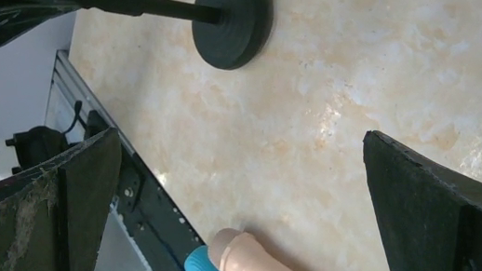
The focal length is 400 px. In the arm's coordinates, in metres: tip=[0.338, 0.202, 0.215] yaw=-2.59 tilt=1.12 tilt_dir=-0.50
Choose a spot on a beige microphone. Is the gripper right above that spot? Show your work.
Beige microphone: at (242, 261)
Spot straight below the gripper: (440, 117)
Offset right in the picture ≈ -0.177 m
Offset up in the picture ≈ -0.147 m
Picture right, in the arm's axes = (cos(yaw), sin(yaw)) = (cos(-2.59), sin(-2.59)) = (-0.852, -0.524)
Picture up, in the arm's axes = (-sin(yaw), cos(yaw)) = (0.524, -0.852)
Move = offset right * picture right + offset up * picture up = -0.177 * (-0.852, -0.524) + (-0.147) * (0.524, -0.852) = (0.074, 0.218) m
Goal = tip + move = (0.338, 0.202) + (0.074, 0.218) = (0.412, 0.420) m
Length of the move = sqrt(0.074^2 + 0.218^2) = 0.230 m
Lined up (within 0.02 m)? 0.230 >= 0.02, so no
